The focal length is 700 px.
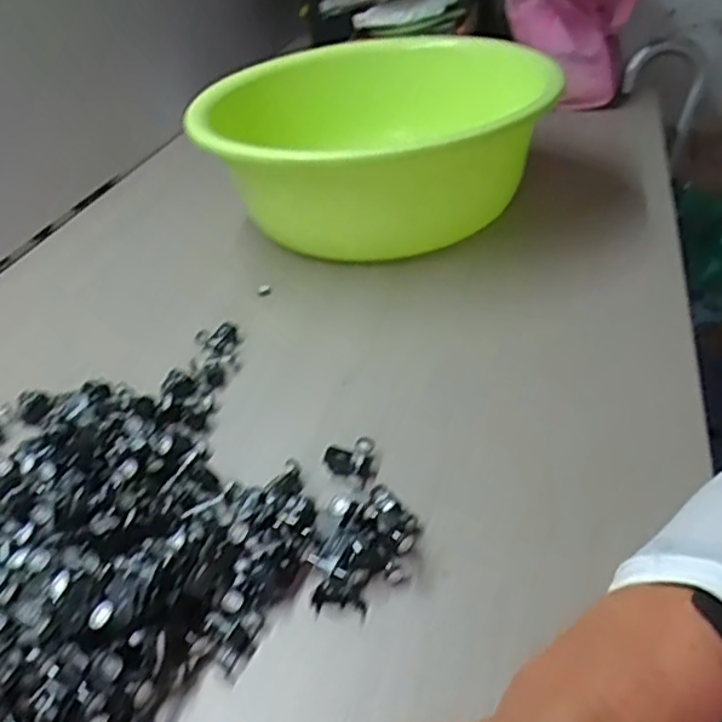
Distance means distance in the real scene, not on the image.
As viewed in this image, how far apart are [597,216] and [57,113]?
45.05 inches

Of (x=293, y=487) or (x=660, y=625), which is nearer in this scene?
(x=660, y=625)

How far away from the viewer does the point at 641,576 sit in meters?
0.28

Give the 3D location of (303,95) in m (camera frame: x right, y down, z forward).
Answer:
(-0.063, -0.290, 0.758)

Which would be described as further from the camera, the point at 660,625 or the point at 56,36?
the point at 56,36

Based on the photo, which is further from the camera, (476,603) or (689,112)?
(689,112)

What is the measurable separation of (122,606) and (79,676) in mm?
31

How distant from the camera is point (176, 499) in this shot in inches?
15.26

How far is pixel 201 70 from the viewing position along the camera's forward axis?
1339 mm

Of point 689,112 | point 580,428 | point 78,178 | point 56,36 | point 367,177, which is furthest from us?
point 78,178

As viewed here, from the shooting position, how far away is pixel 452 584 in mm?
349

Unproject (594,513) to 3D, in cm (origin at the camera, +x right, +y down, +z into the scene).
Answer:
(24.9, 16.2, 74.2)

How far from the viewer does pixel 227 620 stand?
32.5 cm

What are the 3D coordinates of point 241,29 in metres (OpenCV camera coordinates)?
(-0.219, -0.607, 1.275)

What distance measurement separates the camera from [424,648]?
33.0 cm

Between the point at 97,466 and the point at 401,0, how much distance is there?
2.354ft

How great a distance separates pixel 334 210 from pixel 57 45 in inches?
39.74

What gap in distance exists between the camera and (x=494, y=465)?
28.85 inches

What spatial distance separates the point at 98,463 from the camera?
1.327 ft

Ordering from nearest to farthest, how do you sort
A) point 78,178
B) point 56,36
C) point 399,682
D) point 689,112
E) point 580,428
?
1. point 399,682
2. point 580,428
3. point 689,112
4. point 56,36
5. point 78,178

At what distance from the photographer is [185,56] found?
1.32 meters

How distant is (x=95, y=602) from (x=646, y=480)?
599 millimetres

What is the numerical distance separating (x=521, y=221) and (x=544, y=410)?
0.684 feet
